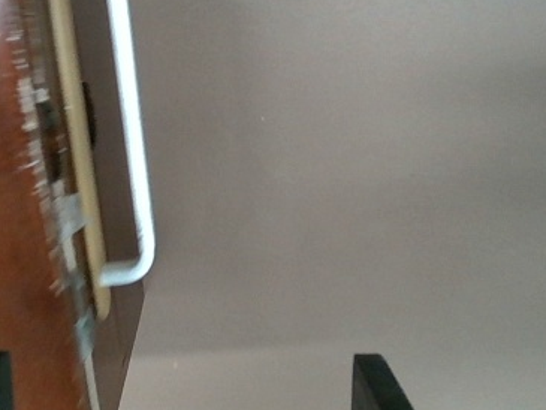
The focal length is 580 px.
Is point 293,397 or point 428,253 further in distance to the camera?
point 293,397

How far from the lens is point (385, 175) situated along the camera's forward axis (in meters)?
0.47

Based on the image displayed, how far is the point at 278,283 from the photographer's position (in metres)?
0.49

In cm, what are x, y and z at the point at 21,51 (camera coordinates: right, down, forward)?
(-9.9, -6.0, 21.7)

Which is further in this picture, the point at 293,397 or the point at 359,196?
the point at 293,397

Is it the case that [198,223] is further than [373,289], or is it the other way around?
[373,289]

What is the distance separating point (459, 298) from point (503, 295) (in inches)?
1.45

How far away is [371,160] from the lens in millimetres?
467

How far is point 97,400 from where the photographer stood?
282 mm

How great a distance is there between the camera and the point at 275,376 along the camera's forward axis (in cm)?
52.3

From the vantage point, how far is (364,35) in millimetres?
436

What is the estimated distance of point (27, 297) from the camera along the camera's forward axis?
0.25 meters

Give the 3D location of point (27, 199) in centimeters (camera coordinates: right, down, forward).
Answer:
(-10.2, -0.2, 23.4)

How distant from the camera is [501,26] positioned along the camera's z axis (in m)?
0.44

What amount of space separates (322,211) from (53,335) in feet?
0.88

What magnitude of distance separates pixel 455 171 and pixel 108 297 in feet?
0.97

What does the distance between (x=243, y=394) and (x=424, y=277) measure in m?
0.19

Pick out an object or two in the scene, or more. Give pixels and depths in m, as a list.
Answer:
- handle (127, 117): 0.282 m
